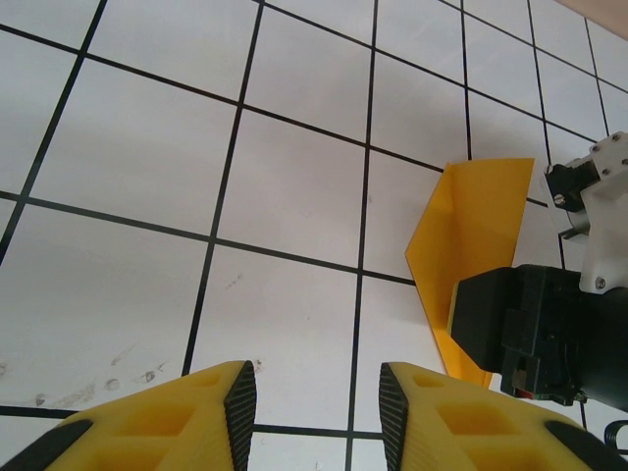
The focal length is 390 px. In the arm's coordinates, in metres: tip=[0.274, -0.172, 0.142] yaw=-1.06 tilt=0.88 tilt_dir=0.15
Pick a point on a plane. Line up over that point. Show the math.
Plane: at (471, 235)
Where the gripper would land: (218, 376)
Gap right in the picture ≈ 0.177 m
Gap up in the picture ≈ 0.100 m
Picture right, in the arm's axes = (cos(yaw), sin(yaw)) = (cos(-1.06), sin(-1.06)) = (0.489, -0.872)
Picture up, in the arm's axes = (-sin(yaw), cos(yaw)) = (0.872, 0.489)
Move = gap right · picture right + gap up · picture up = 0.177 · (0.489, -0.872) + 0.100 · (0.872, 0.489) = (0.174, -0.105) m
Target = tip + move = (0.274, -0.172) + (0.174, -0.105) = (0.448, -0.277) m
Distance to move = √(0.174² + (-0.105)²) = 0.203 m
Lined up before moving (within 0.02 m)? 0.203 ≥ 0.02, so no
